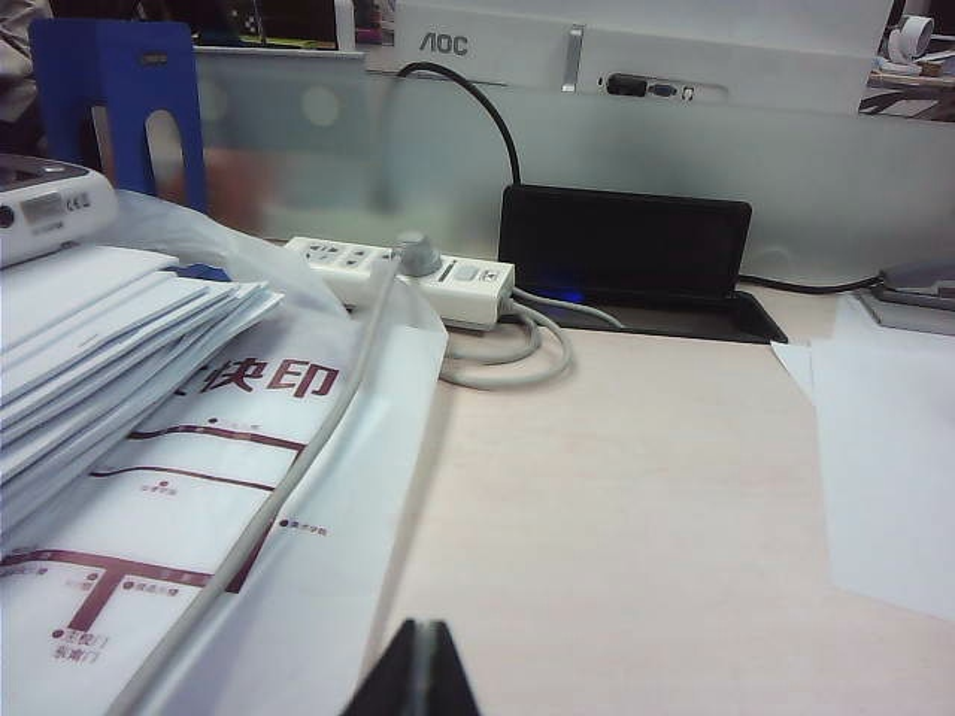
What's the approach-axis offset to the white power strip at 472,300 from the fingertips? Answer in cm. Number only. 40.0
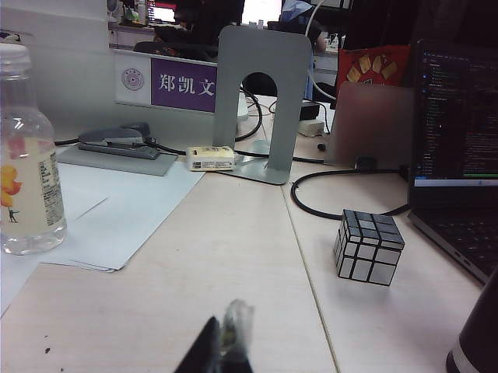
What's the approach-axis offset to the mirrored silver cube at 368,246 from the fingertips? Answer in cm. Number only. 22.7
